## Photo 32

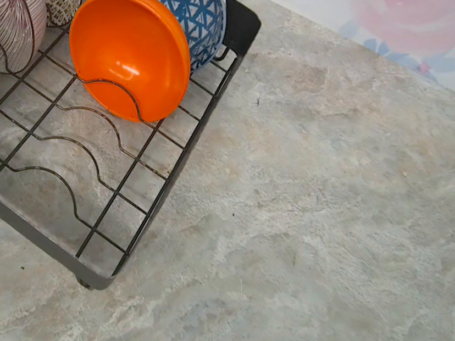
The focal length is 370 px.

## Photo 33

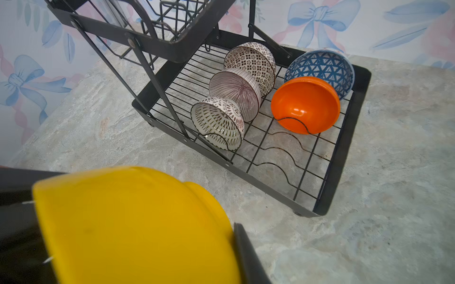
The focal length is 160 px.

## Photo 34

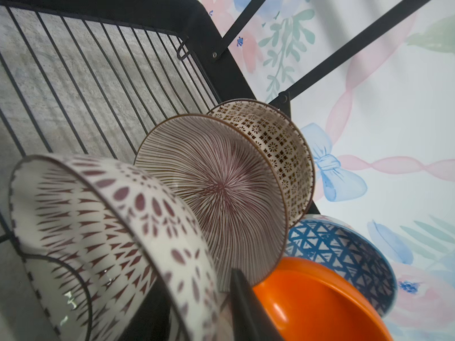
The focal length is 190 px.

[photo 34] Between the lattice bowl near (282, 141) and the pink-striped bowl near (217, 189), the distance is 64 mm.
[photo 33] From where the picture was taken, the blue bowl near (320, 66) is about 328 mm away.
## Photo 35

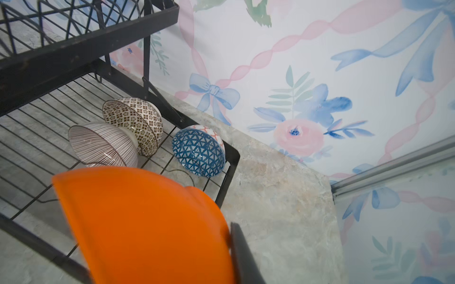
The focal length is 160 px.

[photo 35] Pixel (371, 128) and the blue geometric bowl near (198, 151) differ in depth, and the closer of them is the blue geometric bowl near (198, 151).
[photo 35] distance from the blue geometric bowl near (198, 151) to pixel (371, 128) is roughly 417 mm
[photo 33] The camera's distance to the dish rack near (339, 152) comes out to 267 mm.
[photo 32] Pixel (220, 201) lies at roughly 365 mm from the camera.
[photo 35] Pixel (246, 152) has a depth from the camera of 458 mm.
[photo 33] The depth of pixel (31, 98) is 485 mm.
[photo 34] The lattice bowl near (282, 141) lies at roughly 156 mm from the camera.
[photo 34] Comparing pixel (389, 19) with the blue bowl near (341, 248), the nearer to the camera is pixel (389, 19).
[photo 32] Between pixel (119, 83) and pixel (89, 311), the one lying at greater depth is pixel (119, 83).
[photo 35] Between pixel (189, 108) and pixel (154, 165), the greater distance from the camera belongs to pixel (189, 108).
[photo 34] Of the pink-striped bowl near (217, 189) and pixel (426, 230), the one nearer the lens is the pink-striped bowl near (217, 189).
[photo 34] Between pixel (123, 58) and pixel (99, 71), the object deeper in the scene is pixel (123, 58).
